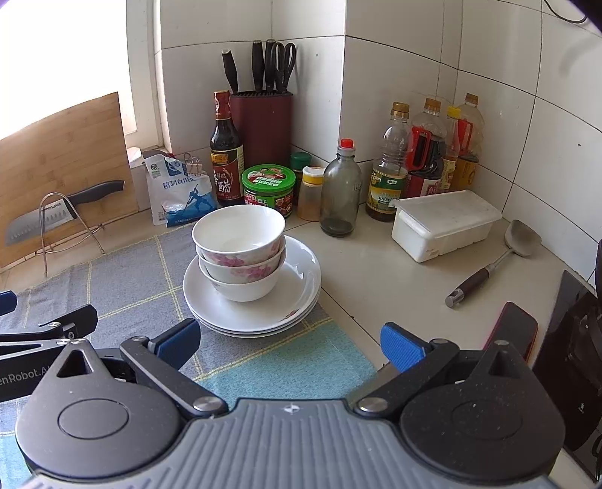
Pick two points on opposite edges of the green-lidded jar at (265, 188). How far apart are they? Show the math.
Physical size ≈ 9.3 cm
Endpoints: (243, 186), (293, 192)
Apparent size = sqrt((293 - 243)^2 + (192 - 186)^2) = 50 px
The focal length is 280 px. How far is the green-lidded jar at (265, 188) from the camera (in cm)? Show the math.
Distance from the camera = focal length * physical size / apparent size = 280 * 9.3 / 50 = 52.1 cm
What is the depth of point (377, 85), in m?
0.435
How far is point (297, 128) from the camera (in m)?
0.558
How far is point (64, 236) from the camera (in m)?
0.409
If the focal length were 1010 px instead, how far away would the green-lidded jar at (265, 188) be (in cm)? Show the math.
Distance from the camera = focal length * physical size / apparent size = 1010 * 9.3 / 50 = 187.9 cm
